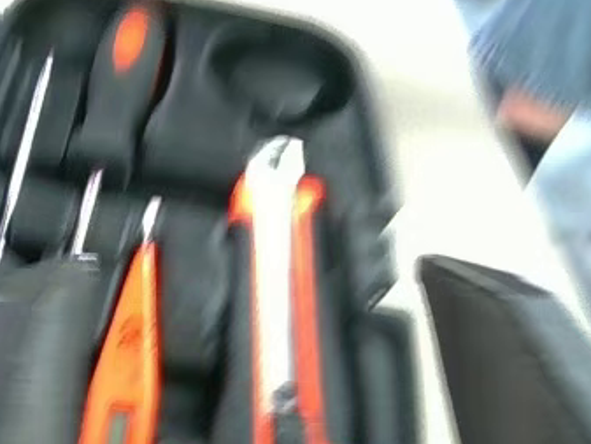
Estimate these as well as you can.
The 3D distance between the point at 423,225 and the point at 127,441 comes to fourteen centimetres.
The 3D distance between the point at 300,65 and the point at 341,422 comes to fifteen centimetres.
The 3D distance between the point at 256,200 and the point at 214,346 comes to five centimetres.
